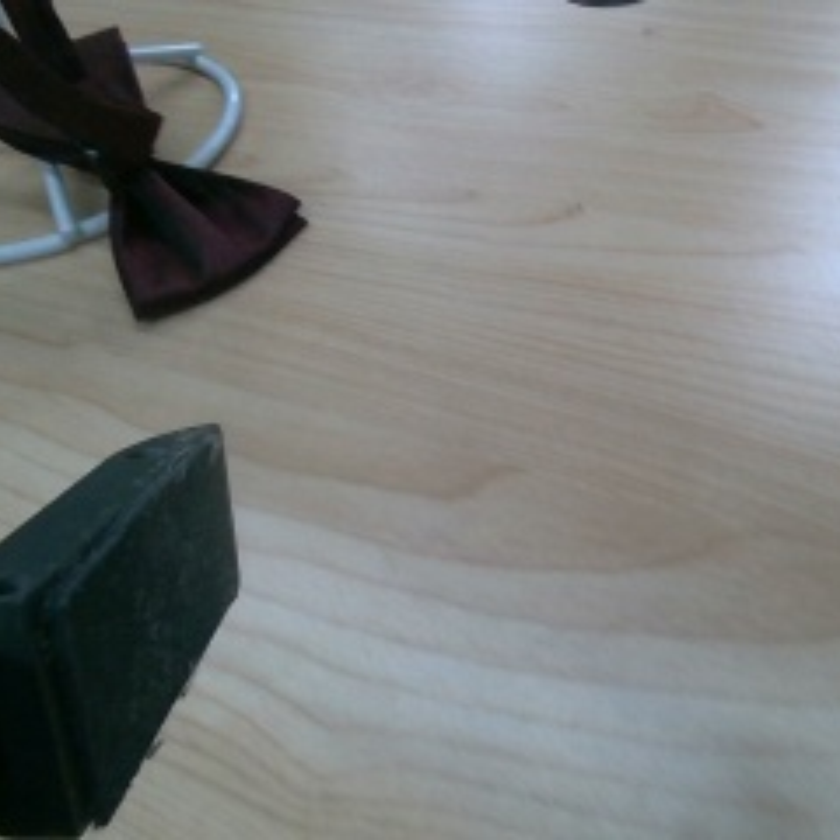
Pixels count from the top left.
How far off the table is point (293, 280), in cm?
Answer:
0.0
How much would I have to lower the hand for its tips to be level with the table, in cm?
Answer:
5.4
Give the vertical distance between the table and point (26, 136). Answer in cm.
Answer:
2.7
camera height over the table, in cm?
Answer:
14.6
